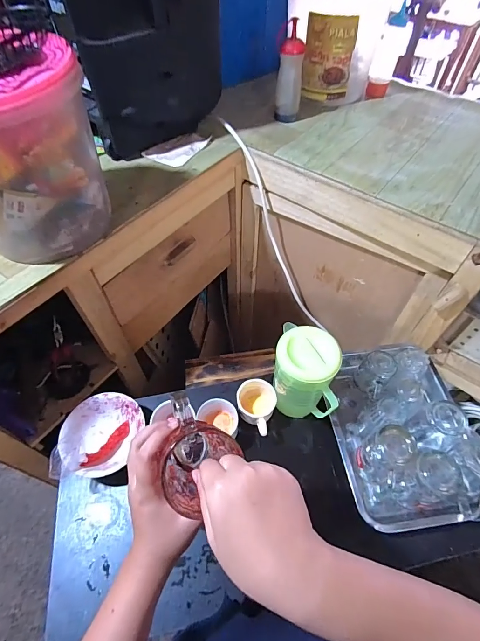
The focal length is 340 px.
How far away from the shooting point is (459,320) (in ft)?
2.487

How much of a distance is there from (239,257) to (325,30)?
55.8 cm

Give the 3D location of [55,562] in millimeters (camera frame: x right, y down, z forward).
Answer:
(-310, 406, 570)

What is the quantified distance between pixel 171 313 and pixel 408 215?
0.601 meters

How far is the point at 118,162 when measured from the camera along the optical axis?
74.5 centimetres

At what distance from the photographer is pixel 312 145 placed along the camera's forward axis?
76.9 centimetres

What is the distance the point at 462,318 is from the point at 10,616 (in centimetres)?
154.0

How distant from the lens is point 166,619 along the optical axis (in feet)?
1.708

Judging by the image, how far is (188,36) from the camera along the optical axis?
2.162 feet

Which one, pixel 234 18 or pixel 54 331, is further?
pixel 234 18

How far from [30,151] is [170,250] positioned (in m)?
0.355

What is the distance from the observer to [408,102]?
891 millimetres

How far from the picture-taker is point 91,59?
1.950 feet

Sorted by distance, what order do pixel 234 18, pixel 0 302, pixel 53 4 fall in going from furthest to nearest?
pixel 234 18 → pixel 53 4 → pixel 0 302

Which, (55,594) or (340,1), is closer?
(55,594)

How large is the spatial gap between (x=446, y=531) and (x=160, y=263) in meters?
0.749

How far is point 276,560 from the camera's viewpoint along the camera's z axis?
0.233m

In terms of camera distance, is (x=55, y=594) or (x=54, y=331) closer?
(x=55, y=594)

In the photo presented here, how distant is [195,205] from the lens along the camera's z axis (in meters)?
0.762

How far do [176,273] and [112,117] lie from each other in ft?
1.114

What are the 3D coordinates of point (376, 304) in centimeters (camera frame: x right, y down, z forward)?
(35.3, -4.0, 87.6)

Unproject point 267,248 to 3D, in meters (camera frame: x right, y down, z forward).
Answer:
(0.078, -0.201, 0.952)

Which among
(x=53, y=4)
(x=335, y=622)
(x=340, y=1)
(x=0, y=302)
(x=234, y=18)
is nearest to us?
(x=335, y=622)
